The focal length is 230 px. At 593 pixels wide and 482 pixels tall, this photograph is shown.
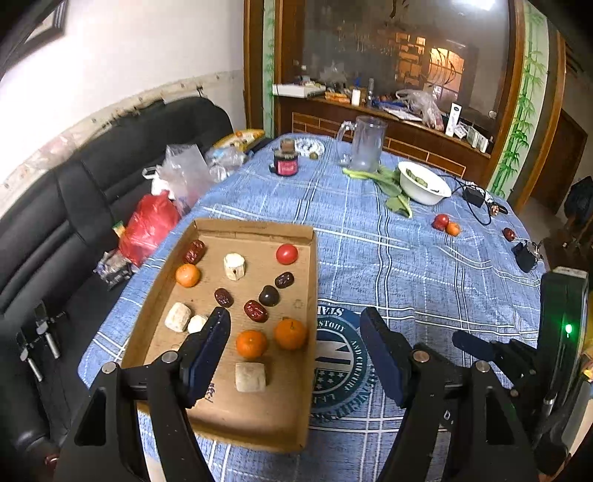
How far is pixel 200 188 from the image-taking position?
2.566ft

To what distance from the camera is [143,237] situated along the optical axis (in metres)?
0.61

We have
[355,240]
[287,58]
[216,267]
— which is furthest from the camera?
[287,58]

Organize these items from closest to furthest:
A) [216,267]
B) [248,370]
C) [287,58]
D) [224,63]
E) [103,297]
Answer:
[248,370] < [216,267] < [103,297] < [287,58] < [224,63]

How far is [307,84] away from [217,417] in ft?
4.55

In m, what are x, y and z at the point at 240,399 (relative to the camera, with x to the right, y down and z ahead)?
(-0.058, 0.159, 0.200)

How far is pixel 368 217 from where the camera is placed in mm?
417

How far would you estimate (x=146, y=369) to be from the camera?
0.218 feet

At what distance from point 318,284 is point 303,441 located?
204 mm

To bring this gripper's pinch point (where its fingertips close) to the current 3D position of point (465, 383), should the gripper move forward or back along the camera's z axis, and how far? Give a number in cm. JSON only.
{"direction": "back", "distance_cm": 7.5}

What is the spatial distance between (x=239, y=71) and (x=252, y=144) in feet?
2.55

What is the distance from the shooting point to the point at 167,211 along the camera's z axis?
69.7 centimetres

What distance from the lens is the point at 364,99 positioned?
0.96 m

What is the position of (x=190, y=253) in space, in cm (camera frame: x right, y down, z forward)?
(-15.6, 0.5, 31.2)

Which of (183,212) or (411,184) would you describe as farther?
(183,212)

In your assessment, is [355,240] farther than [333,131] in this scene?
No

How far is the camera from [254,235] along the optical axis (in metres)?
0.36

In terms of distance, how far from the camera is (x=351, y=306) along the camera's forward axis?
0.966 ft

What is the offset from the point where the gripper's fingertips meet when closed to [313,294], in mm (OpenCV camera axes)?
(22, 20, 149)

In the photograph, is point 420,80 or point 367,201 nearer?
point 367,201

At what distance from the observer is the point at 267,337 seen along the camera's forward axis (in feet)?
0.84

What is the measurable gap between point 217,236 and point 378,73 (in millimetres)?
1182

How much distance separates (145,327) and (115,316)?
0.07 metres

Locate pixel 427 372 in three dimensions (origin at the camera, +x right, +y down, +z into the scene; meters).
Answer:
(0.048, 0.045, 0.064)

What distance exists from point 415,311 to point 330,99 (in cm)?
106.8

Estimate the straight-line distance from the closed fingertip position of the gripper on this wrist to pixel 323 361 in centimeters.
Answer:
15.0

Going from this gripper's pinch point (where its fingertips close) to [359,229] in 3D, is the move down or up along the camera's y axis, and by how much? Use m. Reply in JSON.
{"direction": "up", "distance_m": 0.072}
